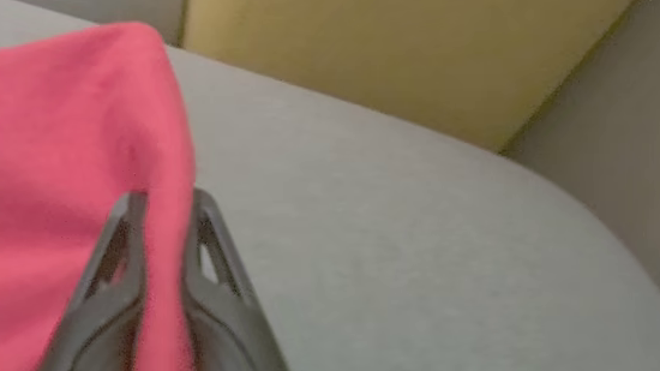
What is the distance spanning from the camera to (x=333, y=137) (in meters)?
0.348

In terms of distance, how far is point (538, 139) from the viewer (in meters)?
0.593

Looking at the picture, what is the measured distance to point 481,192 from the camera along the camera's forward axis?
1.268 feet

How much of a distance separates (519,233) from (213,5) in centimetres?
30.0

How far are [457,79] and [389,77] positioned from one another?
0.056m

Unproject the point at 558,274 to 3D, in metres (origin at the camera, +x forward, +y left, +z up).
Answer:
(0.349, -0.113, -0.045)

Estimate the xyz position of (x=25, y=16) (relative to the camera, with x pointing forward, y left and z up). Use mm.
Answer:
(299, 166, 95)

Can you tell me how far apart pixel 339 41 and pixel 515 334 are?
276 mm

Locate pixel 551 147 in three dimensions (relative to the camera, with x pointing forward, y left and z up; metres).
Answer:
(0.581, -0.184, 0.034)

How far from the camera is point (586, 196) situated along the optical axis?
54.2 cm

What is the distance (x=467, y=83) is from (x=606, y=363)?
0.915ft

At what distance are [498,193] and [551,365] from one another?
0.135 metres

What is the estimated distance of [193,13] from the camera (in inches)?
21.07

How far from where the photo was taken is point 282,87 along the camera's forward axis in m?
0.384

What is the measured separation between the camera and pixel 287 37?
0.480 meters

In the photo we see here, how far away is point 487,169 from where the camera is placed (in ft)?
1.390

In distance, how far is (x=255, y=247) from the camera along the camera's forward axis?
0.241 meters

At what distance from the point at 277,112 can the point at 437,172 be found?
0.335 feet
